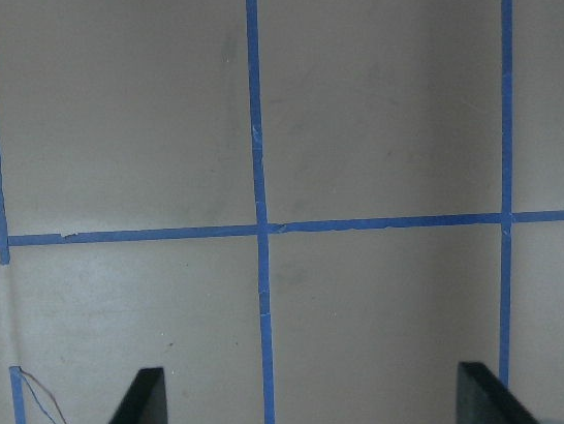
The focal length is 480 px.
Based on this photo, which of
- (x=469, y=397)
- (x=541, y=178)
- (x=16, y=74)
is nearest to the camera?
(x=469, y=397)

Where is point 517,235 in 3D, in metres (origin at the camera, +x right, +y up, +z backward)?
(0.229, -0.023, -0.473)

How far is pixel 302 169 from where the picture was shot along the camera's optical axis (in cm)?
45.5

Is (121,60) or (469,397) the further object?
(121,60)

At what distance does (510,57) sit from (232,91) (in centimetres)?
26.1

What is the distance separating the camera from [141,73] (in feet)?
1.430

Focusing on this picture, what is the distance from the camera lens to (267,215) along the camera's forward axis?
459mm

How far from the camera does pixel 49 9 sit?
0.424 meters

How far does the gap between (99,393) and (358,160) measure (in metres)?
0.340

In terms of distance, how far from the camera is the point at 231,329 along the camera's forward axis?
0.472 m

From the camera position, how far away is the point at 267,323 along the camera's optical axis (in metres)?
0.472

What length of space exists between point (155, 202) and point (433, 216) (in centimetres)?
26.6

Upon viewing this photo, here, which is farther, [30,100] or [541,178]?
[541,178]

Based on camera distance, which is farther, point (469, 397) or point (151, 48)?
point (151, 48)

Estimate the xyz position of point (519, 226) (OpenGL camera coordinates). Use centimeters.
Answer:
(23.0, -1.4, -47.2)

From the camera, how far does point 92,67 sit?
433 mm

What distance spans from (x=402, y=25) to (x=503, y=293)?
0.907 feet

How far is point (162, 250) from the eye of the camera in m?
0.458

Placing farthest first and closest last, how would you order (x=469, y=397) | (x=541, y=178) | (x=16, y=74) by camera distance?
(x=541, y=178)
(x=16, y=74)
(x=469, y=397)

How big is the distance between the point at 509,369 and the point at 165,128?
414 mm

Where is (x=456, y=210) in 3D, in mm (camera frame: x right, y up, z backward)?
(168, 2, -467)

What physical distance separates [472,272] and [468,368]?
36.0 centimetres

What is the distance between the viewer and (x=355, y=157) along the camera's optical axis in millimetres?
456
